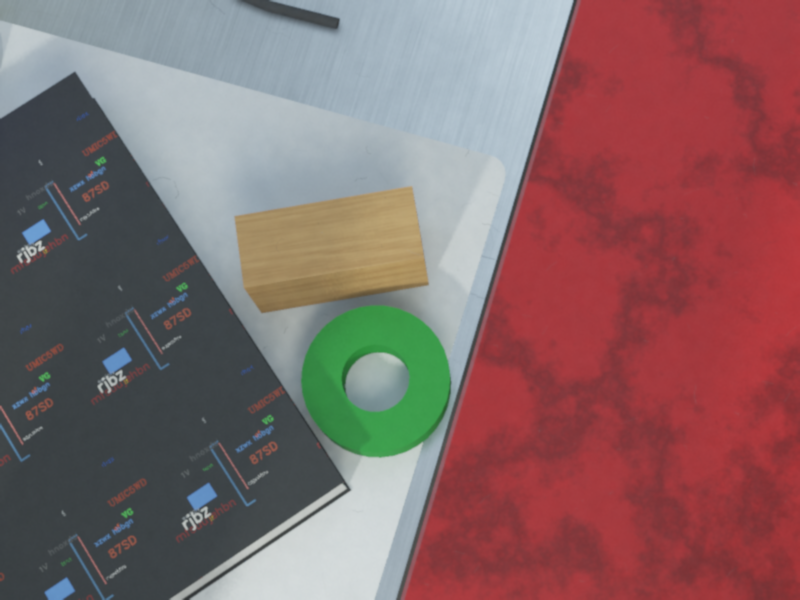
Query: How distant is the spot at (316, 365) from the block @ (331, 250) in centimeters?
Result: 5.8 cm
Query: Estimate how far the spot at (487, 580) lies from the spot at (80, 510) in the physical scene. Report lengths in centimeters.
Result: 74.9 cm
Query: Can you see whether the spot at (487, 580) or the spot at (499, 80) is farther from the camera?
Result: The spot at (487, 580)
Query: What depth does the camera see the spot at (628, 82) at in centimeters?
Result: 145.4 cm
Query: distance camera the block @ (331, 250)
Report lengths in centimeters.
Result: 65.8 cm
